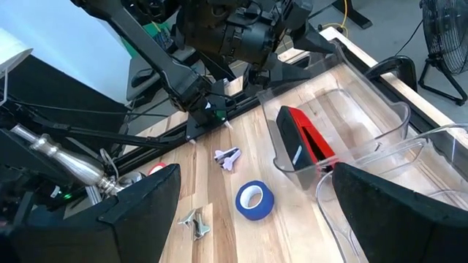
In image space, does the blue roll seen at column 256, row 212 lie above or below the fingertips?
Below
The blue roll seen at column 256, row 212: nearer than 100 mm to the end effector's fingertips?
No
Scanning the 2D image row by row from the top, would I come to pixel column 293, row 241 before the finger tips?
No
